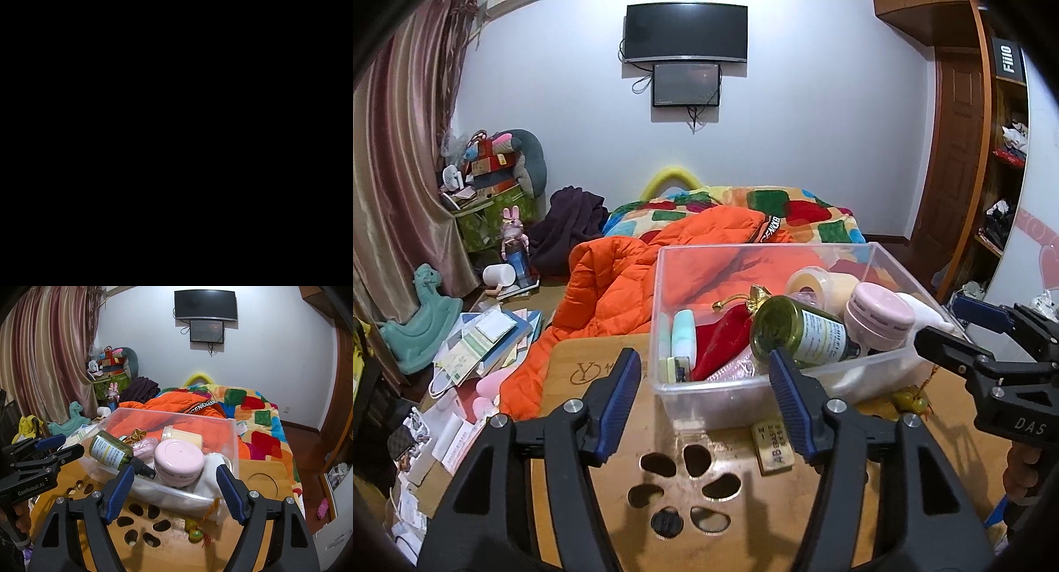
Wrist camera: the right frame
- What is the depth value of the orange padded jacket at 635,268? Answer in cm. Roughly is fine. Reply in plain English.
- The picture puts the orange padded jacket at 635,268 at a depth of 39 cm.
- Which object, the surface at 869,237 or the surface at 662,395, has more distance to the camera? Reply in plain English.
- Between the surface at 869,237 and the surface at 662,395, the more distant from the lens is the surface at 869,237.
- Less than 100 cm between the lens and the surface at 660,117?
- nope
